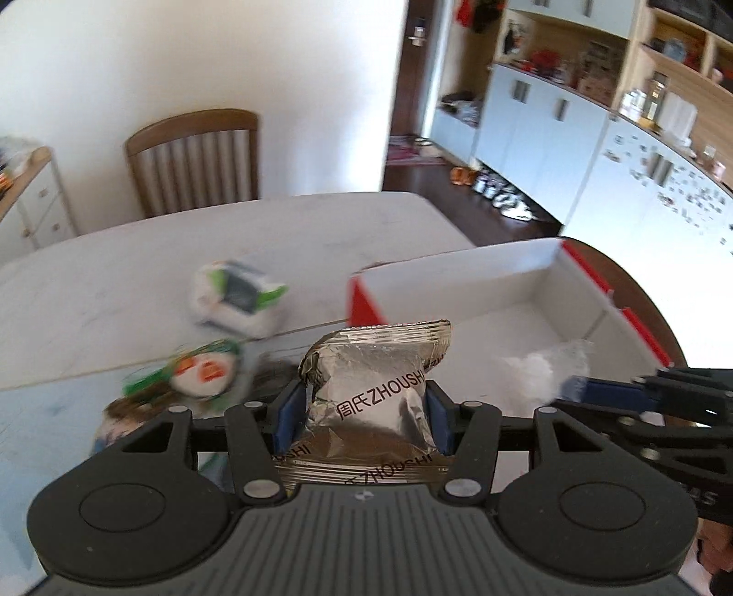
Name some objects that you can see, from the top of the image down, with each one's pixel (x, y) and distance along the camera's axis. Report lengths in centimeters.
- white cabinet: [453, 135]; 255.2 cm
- white cabinet: [543, 137]; 175.1 cm
- wooden chair: [206, 158]; 99.3 cm
- shoe: [490, 192]; 225.8 cm
- white cabinet: [616, 196]; 140.4 cm
- shoe: [504, 199]; 218.0 cm
- shoe: [520, 211]; 208.4 cm
- white green snack package: [234, 295]; 34.9 cm
- white cardboard box: [519, 299]; 43.0 cm
- clear plastic bag: [535, 380]; 16.6 cm

